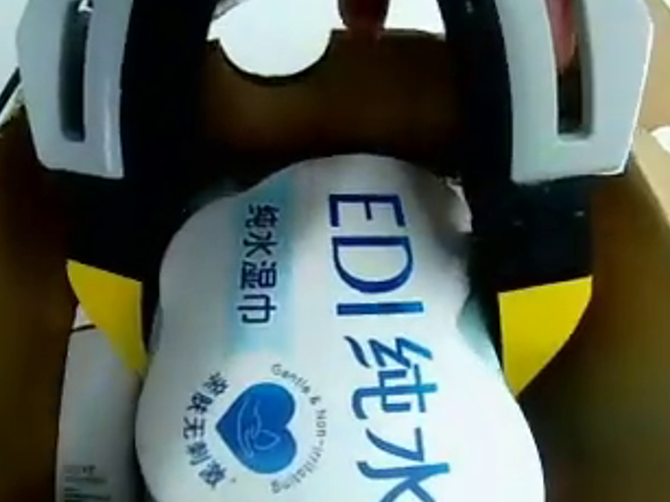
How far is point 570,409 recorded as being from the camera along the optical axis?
10.6cm

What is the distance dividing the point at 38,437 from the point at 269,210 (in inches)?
3.51

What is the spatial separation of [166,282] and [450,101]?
0.086 m

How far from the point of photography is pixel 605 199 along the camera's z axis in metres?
0.093

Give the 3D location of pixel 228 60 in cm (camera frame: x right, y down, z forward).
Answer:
(-2.8, -5.0, 11.1)

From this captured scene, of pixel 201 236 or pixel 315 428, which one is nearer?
pixel 315 428

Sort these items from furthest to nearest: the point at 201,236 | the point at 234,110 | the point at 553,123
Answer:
the point at 234,110, the point at 201,236, the point at 553,123

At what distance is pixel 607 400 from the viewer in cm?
9.0

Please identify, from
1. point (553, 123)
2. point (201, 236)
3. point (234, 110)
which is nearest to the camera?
point (553, 123)

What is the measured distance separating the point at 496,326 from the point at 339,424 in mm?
38

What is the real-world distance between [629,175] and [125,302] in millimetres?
113

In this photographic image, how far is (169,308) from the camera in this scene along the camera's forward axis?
8.9 cm

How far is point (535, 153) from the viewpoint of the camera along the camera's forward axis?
0.066 m

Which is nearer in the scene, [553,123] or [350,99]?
[553,123]

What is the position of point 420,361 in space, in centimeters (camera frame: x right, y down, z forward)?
(1.5, 2.0, 8.1)

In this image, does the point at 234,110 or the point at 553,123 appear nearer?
the point at 553,123

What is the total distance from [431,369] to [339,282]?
0.081 feet

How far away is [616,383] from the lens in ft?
0.288

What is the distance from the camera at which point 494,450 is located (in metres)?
0.072

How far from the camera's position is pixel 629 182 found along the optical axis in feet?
0.278

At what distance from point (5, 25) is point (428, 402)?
1.370 meters

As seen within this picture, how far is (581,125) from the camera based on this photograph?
0.213 feet

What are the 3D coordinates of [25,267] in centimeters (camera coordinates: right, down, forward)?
(-8.6, 0.2, 10.8)
